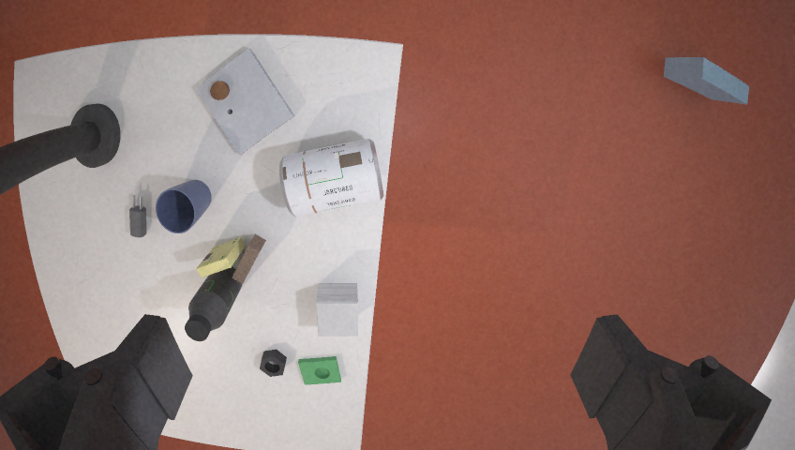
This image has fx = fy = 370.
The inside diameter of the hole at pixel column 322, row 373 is 1.0 inches.
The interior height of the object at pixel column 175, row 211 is 2.5 inches.
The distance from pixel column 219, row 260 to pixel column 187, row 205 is 4.0 inches.
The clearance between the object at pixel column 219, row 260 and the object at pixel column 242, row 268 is 0.2 inches.
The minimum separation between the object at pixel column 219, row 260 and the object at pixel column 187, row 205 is 1.9 inches.
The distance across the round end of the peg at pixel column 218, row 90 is 0.9 inches.
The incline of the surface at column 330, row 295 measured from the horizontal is 90 degrees.
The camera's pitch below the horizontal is 69 degrees.
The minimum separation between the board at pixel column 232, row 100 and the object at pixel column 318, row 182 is 1.4 inches.
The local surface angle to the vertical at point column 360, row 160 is 59 degrees.
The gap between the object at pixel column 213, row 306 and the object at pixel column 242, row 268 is 0.4 inches.
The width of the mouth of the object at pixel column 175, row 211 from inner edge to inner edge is 2.0 inches.
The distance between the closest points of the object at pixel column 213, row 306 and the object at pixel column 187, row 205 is 3.0 inches.
